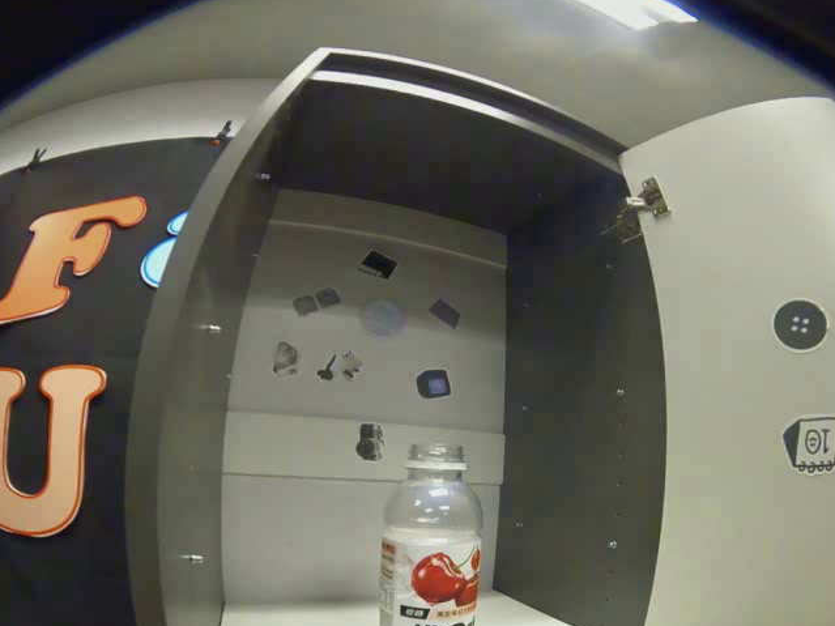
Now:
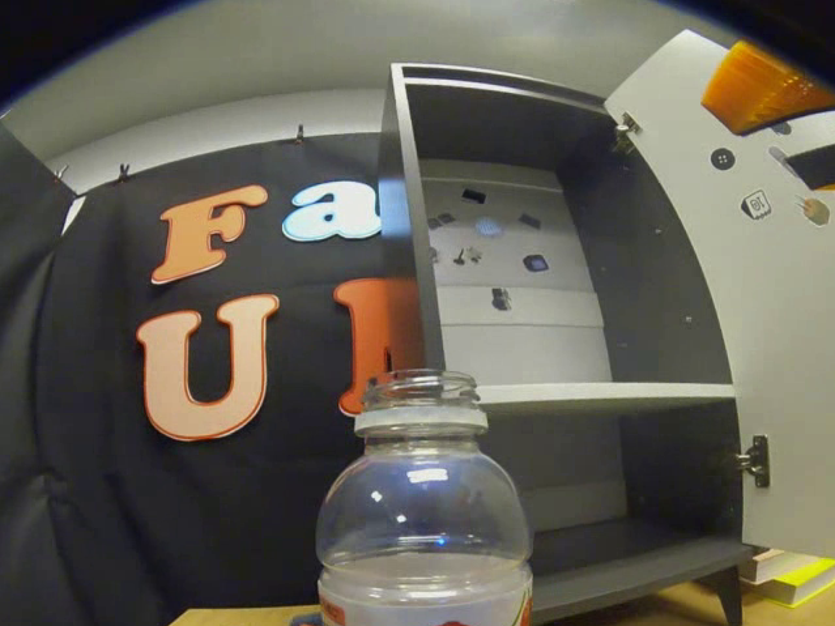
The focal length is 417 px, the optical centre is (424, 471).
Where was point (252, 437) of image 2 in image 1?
[70, 542]
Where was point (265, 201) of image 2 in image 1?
[139, 222]
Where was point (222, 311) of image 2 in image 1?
[46, 379]
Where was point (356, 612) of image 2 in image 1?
moved
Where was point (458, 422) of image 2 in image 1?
moved
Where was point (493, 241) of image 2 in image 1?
[384, 342]
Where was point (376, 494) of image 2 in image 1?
moved
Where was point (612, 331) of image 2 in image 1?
[508, 492]
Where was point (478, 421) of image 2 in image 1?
moved
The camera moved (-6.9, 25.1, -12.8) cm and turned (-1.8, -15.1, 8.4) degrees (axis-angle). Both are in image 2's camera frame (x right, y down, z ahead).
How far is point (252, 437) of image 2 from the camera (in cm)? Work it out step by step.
Match in image 1: (70, 542)
Lens distortion: too large to triangulate
Estimated depth ≈ 70.5 cm
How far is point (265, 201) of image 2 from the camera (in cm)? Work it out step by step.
Match in image 1: (139, 222)
Lens distortion: too large to triangulate
Estimated depth ≈ 71.6 cm
